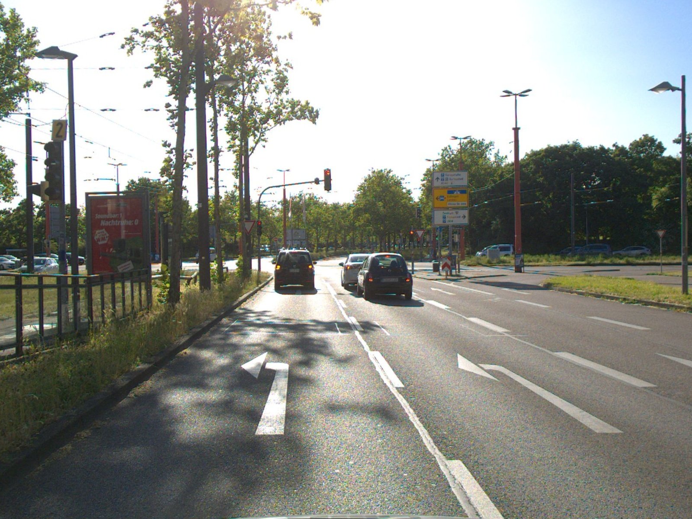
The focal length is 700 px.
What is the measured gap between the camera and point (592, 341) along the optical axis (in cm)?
1304

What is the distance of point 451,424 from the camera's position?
651cm

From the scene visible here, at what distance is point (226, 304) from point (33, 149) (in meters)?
24.5

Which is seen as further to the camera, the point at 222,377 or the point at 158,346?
the point at 158,346

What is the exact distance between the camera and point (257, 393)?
306 inches

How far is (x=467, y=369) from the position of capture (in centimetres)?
967

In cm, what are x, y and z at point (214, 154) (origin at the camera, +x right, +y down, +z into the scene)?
(-457, -348, 2408)

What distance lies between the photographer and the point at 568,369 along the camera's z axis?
976 centimetres

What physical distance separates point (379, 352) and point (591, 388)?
3646 mm

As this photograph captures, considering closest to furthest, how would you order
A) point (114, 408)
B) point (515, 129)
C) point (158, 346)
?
point (114, 408)
point (158, 346)
point (515, 129)

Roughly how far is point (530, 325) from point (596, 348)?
3701 mm

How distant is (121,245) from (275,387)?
8.96 m

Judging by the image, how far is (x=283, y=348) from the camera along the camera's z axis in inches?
452

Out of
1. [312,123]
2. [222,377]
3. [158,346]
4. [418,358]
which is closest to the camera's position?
[222,377]

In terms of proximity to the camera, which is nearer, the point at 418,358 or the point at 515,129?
the point at 418,358

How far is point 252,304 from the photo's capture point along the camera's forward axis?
2109 centimetres

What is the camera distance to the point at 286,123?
105 ft

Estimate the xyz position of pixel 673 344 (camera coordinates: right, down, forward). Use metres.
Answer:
(5.70, 1.40, 12.32)

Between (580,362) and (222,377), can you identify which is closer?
(222,377)

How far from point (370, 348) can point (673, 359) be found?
466 centimetres

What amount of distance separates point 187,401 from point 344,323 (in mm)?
8588

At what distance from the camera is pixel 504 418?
6763 mm

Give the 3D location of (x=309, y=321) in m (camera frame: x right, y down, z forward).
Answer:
(-0.83, 1.36, 15.87)
